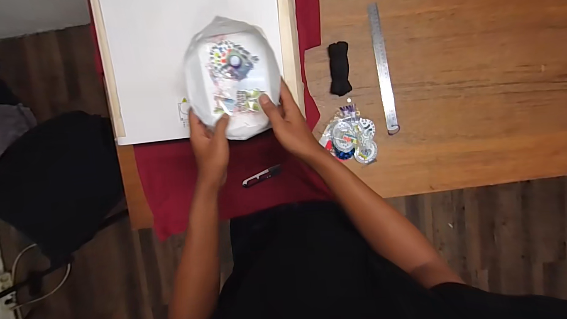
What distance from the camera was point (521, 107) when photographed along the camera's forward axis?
2.356ft

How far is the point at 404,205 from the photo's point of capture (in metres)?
1.530

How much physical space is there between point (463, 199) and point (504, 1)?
1173 millimetres

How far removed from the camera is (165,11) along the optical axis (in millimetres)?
572

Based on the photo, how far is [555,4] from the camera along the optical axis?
667 mm

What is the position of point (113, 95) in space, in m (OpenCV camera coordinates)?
(-0.359, -0.135, 0.567)

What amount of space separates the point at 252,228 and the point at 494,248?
1.695 metres

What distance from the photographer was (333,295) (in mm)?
478

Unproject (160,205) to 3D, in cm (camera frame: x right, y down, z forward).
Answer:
(-34.1, 12.7, 74.0)

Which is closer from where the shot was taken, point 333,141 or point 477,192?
point 333,141

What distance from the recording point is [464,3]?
692 mm

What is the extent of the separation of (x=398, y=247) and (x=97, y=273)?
190.2 cm

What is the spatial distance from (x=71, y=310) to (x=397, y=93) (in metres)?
2.147

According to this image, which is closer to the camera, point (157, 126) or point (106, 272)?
point (157, 126)

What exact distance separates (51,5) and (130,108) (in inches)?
59.39

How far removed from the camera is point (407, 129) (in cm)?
72.5

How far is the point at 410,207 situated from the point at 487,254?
1.754 ft

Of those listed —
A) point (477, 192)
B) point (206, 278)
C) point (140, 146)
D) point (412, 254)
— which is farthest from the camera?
point (477, 192)

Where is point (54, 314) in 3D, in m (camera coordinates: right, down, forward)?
(-1.387, 0.939, 1.626)

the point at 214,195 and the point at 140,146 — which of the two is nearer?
the point at 214,195

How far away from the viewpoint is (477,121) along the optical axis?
28.58 inches

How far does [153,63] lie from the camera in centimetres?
59.9

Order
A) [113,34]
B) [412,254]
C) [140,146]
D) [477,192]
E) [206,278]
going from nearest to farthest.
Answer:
[412,254] < [206,278] < [113,34] < [140,146] < [477,192]
